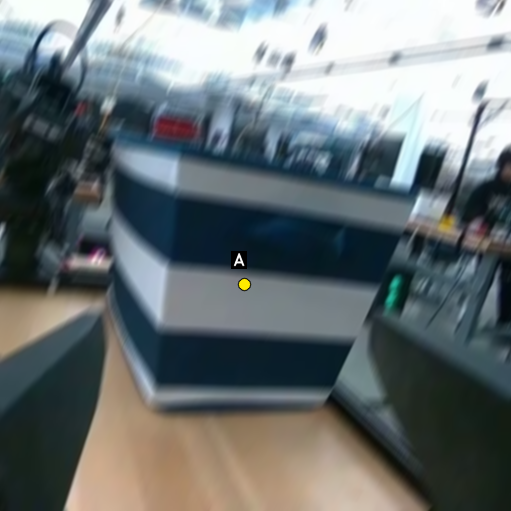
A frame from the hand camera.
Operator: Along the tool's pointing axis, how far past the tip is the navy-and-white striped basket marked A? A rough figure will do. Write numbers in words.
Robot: Two hundred ninety-eight millimetres
